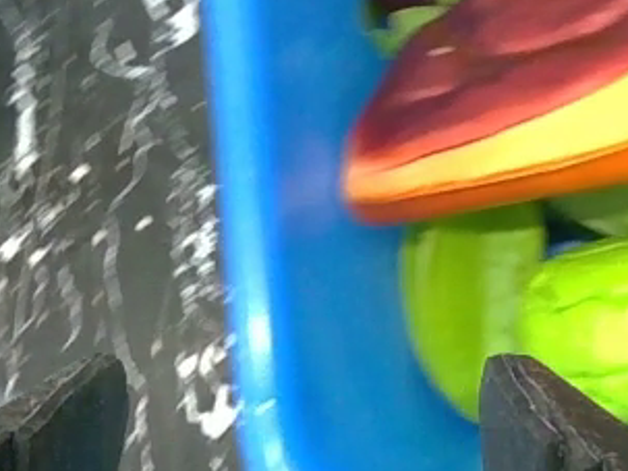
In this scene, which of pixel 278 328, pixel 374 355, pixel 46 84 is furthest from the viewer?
pixel 46 84

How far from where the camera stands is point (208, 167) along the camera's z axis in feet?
1.420

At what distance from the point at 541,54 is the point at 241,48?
0.094 meters

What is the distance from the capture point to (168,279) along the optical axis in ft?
1.421

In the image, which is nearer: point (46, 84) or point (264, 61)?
point (264, 61)

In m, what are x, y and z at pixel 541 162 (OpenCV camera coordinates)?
(0.069, -0.022, 0.270)

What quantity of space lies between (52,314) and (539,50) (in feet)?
0.939

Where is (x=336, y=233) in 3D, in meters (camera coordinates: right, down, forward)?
(0.008, -0.001, 0.306)

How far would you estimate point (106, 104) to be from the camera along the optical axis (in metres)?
0.462

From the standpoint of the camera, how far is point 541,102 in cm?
27.4

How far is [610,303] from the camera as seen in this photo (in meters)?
0.271

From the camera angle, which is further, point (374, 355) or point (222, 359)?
point (222, 359)

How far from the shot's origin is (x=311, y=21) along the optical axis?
32.1 centimetres

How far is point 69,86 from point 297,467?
28.5 cm

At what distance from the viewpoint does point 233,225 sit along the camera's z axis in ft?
0.911

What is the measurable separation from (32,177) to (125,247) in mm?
72

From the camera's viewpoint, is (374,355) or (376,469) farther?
(374,355)

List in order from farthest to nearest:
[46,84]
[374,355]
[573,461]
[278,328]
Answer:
[46,84]
[374,355]
[278,328]
[573,461]

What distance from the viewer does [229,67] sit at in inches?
11.27

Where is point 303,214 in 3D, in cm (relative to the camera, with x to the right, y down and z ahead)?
(-0.3, -0.6, 29.0)

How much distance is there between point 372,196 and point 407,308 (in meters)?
0.049

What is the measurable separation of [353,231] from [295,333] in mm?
54

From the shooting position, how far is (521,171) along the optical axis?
27.4cm
